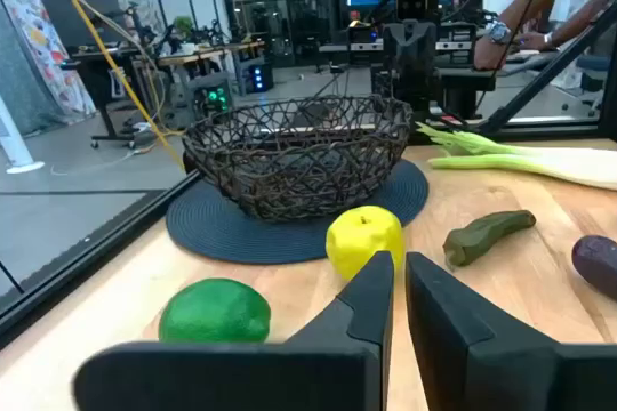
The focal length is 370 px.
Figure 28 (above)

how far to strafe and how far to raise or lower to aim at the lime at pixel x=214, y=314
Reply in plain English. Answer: Adjust 4.3 inches to the left and 3.7 inches down.
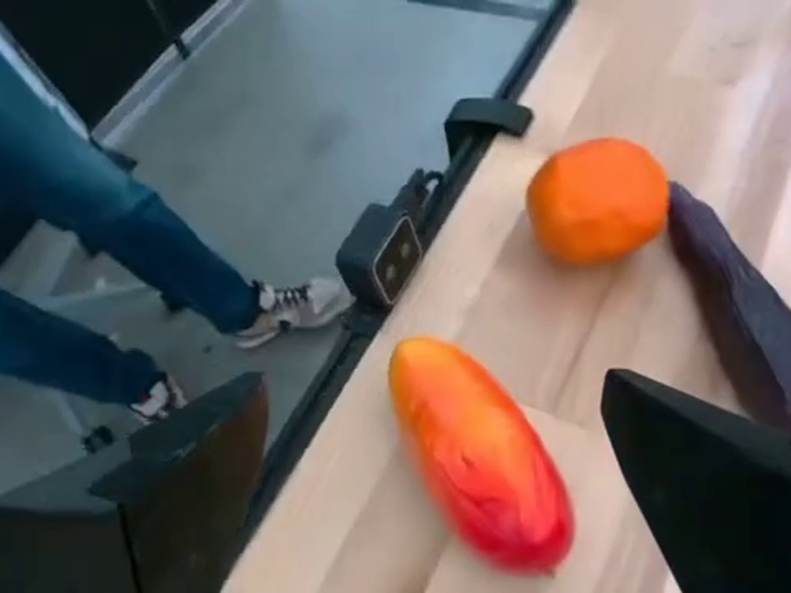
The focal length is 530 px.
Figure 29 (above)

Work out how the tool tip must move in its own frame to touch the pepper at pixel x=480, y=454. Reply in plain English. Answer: Estimate: 1.2 inches to the right, 3.3 inches down and 3.5 inches forward.
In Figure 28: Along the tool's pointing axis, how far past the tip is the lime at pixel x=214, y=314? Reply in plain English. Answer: Looks like 4.3 inches.
